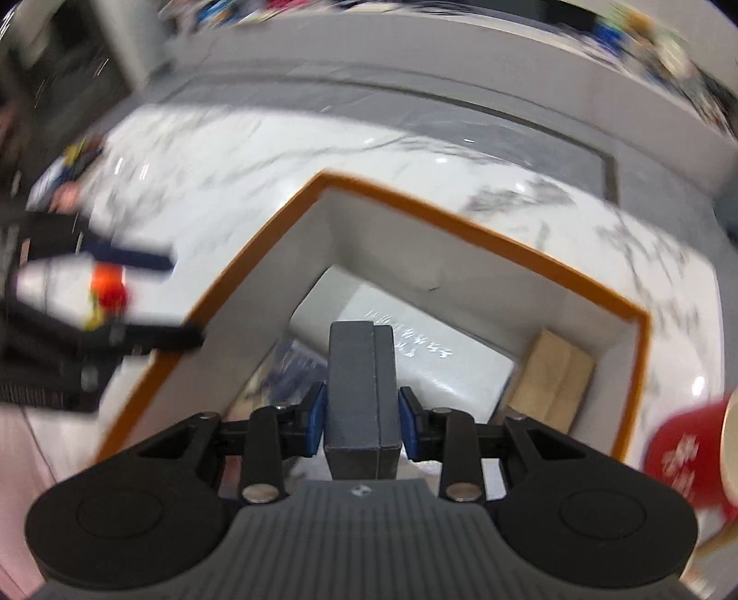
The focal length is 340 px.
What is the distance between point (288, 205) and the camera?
181mm

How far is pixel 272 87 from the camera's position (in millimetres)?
1331

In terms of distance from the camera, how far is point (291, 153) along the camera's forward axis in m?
0.39

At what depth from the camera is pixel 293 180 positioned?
0.36m

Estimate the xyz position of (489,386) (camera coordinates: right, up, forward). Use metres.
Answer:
(0.076, -0.048, 0.199)

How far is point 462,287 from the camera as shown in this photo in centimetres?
19.6

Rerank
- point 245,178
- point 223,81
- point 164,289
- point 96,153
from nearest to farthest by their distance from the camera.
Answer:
point 164,289 < point 245,178 < point 96,153 < point 223,81

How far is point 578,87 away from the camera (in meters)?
0.94

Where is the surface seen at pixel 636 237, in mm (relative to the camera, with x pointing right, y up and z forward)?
(296, 78, 286)

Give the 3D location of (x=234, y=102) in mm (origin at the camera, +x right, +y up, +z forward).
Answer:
(-602, 945, 1301)

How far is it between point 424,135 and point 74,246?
1084 mm

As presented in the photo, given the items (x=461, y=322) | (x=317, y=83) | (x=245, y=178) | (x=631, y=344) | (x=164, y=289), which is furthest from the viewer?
(x=317, y=83)

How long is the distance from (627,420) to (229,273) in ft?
0.68

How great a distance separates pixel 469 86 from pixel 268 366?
4.730 ft

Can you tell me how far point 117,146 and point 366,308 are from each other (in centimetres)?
65.1

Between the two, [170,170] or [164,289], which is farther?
[170,170]

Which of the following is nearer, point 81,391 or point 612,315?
point 81,391

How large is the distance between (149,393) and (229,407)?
0.08 metres

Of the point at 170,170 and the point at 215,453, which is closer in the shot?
the point at 215,453

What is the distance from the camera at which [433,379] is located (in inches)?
8.10

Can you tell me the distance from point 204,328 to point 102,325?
0.06 meters

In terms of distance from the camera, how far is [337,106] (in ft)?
3.79

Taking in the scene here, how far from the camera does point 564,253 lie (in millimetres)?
283
